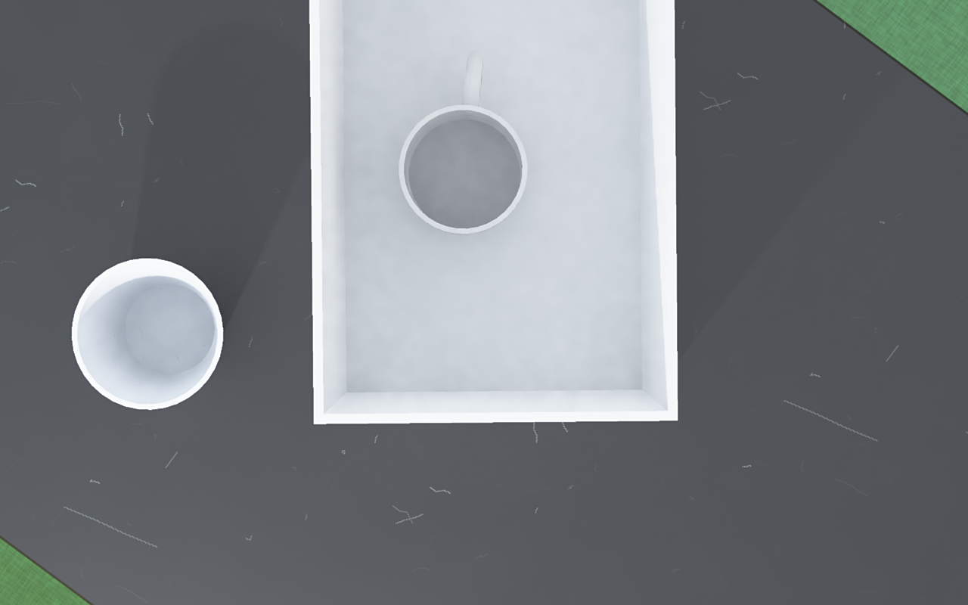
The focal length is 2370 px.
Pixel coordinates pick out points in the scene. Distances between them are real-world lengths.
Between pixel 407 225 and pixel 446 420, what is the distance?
24.5 centimetres

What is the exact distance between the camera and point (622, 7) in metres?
1.515

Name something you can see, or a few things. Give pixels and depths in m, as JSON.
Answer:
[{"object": "mug", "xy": [463, 163], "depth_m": 1.513}]

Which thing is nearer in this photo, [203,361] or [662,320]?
[662,320]

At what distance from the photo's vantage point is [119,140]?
59.82 inches

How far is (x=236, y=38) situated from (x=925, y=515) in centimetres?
53.8

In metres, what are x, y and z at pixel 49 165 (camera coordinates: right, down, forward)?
(-0.279, -0.088, 1.520)

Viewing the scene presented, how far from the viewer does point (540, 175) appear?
151.7cm

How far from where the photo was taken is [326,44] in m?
1.354

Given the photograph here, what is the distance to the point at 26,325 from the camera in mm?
1522

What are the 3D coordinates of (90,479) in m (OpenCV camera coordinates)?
(-0.253, 0.114, 1.523)

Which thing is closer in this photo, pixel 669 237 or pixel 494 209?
pixel 669 237

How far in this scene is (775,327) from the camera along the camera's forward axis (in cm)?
152.1

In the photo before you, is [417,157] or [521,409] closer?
[521,409]

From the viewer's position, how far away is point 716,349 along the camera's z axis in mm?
1521

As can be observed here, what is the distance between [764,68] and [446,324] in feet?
0.859

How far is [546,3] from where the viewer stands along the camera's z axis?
4.969 feet

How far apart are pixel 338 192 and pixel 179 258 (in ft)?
0.433
